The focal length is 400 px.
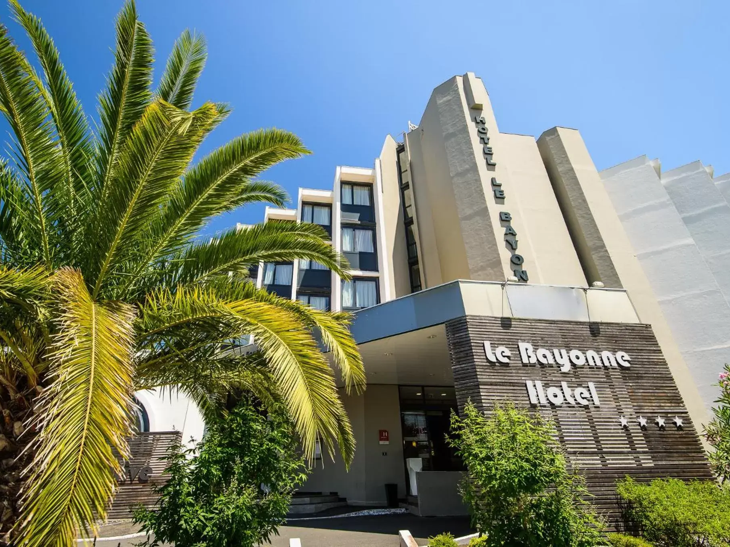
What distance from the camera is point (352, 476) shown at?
1627cm

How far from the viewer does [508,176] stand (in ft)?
59.3

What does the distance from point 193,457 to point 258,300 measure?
2.70 metres

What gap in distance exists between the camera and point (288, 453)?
6.43 m

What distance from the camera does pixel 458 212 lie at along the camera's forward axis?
58.8ft

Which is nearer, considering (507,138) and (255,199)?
(255,199)

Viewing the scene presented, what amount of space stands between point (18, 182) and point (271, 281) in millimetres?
19692

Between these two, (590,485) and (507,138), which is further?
(507,138)

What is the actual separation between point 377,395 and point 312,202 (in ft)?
47.6

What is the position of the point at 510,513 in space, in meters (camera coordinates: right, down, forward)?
(2.16, 3.58, 6.09)

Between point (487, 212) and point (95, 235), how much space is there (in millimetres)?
14775

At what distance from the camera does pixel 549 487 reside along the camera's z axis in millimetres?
8399

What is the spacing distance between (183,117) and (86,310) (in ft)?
8.00

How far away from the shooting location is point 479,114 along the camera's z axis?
1961cm

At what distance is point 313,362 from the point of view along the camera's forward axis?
185 inches

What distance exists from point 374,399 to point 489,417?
848cm

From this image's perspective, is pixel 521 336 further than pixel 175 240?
Yes

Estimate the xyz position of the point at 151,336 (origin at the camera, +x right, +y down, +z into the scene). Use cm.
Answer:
(-296, 88, 543)

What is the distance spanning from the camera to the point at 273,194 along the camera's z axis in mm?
8899

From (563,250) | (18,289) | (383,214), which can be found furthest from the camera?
(383,214)

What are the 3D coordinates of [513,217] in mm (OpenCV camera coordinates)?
(6169, -2343, 16990)

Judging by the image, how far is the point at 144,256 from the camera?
556 cm

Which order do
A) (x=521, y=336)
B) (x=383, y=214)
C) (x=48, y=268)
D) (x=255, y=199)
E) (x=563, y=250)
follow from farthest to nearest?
(x=383, y=214)
(x=563, y=250)
(x=521, y=336)
(x=255, y=199)
(x=48, y=268)
